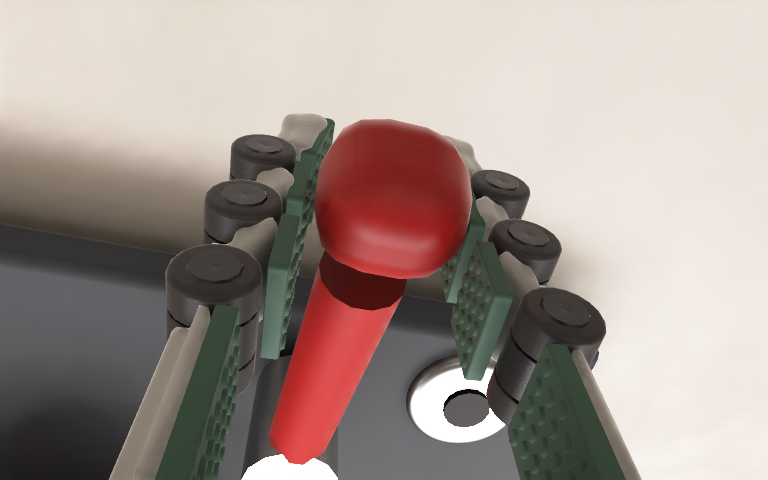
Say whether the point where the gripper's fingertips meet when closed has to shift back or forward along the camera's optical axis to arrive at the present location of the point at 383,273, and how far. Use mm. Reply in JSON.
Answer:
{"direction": "back", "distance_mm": 32}

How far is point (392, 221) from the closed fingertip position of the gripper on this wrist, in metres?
0.044

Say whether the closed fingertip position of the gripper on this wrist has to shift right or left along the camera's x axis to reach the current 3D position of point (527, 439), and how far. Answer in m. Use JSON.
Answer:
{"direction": "right", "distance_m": 0.025}

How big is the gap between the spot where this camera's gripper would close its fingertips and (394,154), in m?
0.040

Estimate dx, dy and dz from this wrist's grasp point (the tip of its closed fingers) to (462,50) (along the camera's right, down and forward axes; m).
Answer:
(0.034, -0.065, 0.088)

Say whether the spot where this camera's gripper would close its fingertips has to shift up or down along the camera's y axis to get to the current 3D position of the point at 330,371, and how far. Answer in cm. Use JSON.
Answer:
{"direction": "down", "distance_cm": 4.7}

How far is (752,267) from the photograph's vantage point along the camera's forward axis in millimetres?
301

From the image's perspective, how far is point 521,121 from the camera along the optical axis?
0.253 meters

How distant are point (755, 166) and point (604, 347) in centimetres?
11.8

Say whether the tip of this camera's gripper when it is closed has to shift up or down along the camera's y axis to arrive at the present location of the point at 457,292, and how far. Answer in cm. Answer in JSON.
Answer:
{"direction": "down", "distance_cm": 2.4}

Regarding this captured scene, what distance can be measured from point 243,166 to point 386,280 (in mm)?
43

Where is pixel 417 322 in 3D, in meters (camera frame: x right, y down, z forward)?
(0.015, 0.037, 0.259)

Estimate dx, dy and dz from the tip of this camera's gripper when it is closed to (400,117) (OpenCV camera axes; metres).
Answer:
(0.009, -0.040, 0.099)

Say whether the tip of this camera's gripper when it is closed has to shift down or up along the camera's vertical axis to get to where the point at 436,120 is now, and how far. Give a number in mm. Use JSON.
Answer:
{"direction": "up", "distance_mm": 39}

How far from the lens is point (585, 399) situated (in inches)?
3.30

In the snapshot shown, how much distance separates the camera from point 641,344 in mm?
321

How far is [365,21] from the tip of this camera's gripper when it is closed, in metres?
0.109

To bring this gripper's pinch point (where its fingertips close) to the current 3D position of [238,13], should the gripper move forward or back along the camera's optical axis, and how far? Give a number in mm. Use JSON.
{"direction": "forward", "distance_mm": 75}

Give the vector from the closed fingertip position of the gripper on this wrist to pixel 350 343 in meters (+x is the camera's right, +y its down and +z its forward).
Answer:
(-0.006, 0.038, -0.004)

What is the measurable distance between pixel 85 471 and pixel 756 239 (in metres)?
0.354
